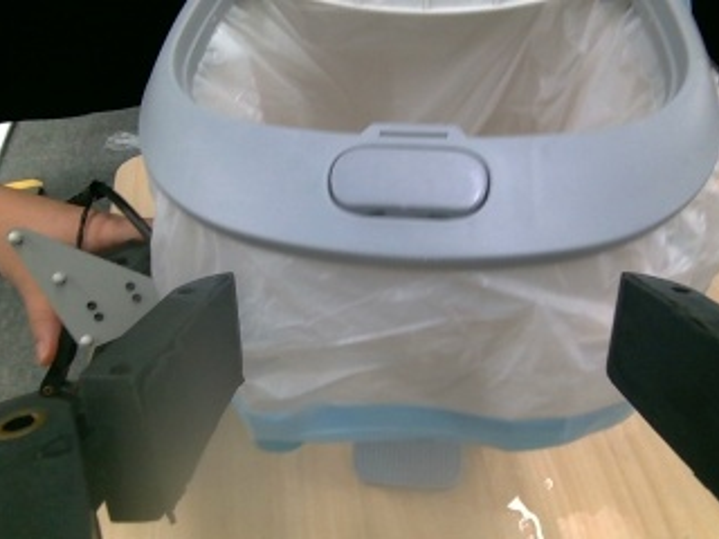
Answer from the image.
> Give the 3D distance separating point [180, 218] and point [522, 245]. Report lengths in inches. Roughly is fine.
4 inches
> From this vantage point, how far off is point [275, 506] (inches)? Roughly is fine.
12 inches
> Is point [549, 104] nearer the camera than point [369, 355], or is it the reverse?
point [369, 355]
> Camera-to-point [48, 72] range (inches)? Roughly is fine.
52 inches
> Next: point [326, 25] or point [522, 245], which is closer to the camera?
point [522, 245]
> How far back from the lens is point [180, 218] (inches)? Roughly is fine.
6 inches
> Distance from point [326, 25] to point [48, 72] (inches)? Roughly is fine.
55 inches
